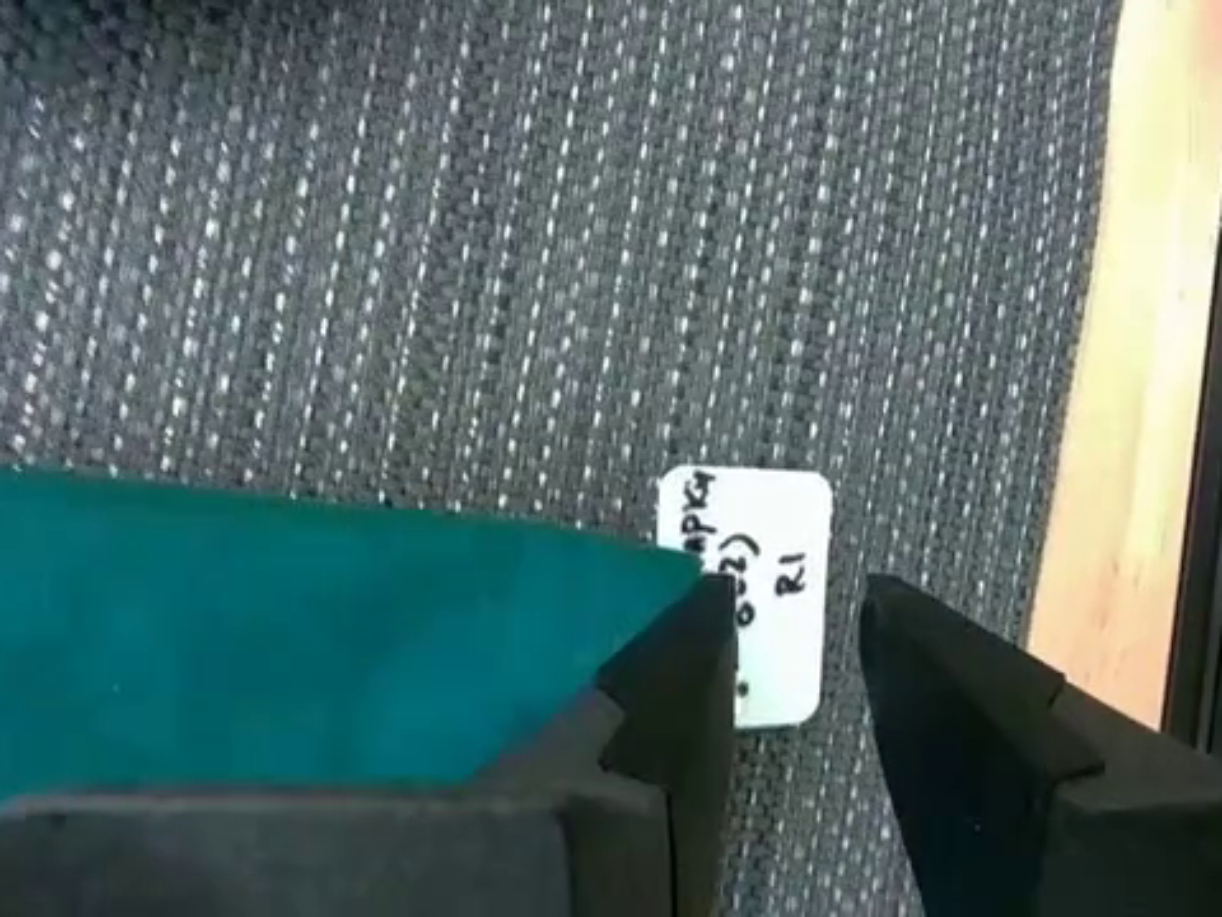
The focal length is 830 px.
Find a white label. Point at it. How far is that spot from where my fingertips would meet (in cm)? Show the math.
Where the fingertips would meet: pixel (801, 612), depth ~ 11.0 cm
White label: pixel (754, 587), depth ~ 17.0 cm
Forward = object depth - fingertip depth = 17.0 - 11.0 = 6.0 cm
Right of the fingertips ~ -0.4 cm
Down from the fingertips ~ 0.5 cm
Distance = sqrt(forward**2 + right**2 + down**2) = sqrt(6.0**2 + (-0.4)**2 + 0.5**2) = 6.0 cm
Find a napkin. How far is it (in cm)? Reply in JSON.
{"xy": [235, 635], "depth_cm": 13.0}
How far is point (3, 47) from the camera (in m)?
0.138
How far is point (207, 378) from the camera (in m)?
0.147
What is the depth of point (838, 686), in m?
0.176
